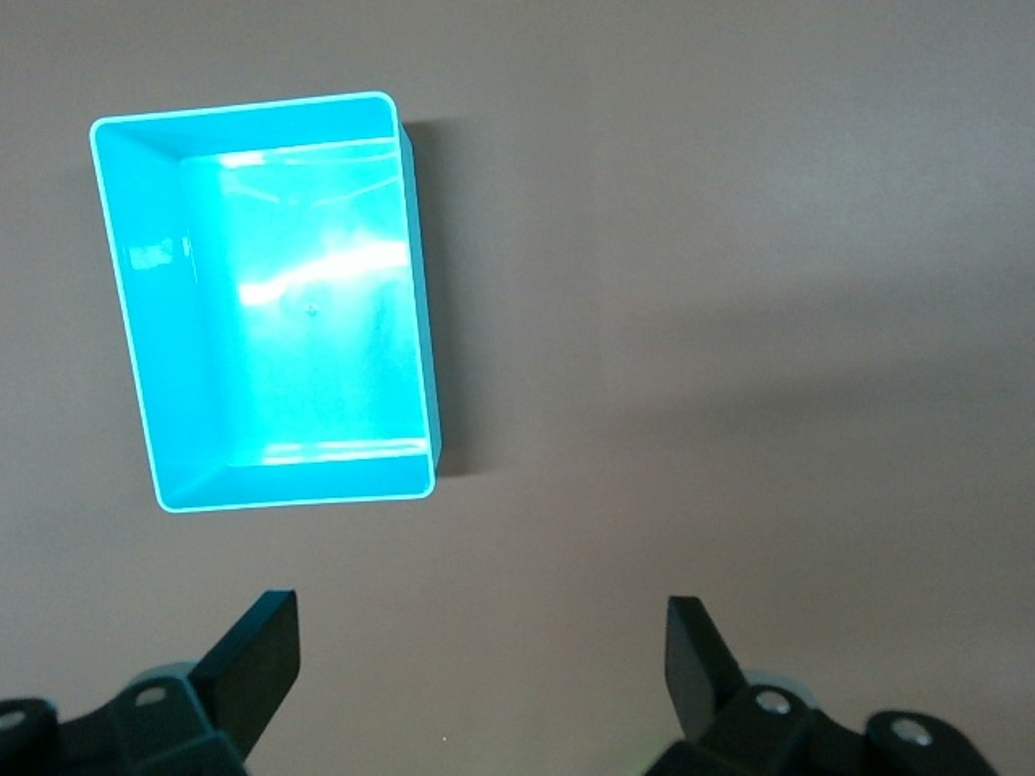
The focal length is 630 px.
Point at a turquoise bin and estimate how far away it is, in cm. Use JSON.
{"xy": [264, 227], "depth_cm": 58.4}
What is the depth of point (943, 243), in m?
0.571
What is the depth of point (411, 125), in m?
0.565
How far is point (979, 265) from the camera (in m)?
0.573
